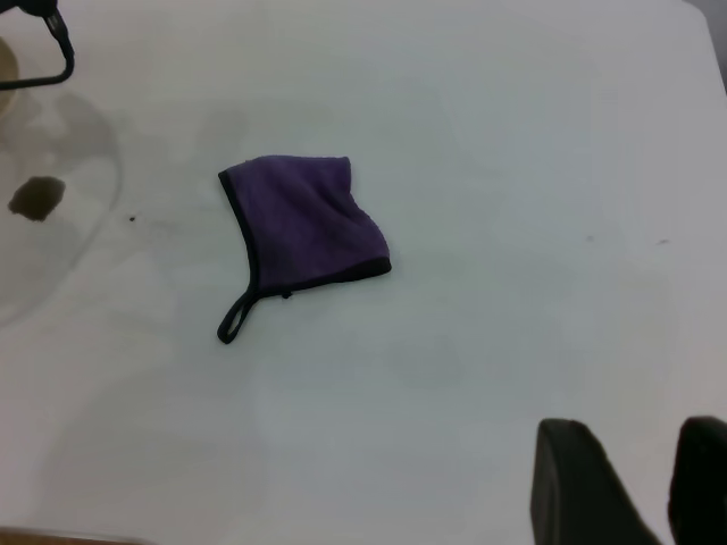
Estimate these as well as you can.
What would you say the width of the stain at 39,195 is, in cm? The stain at 39,195: about 4.1 centimeters.
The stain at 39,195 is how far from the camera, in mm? Approximately 574 millimeters.
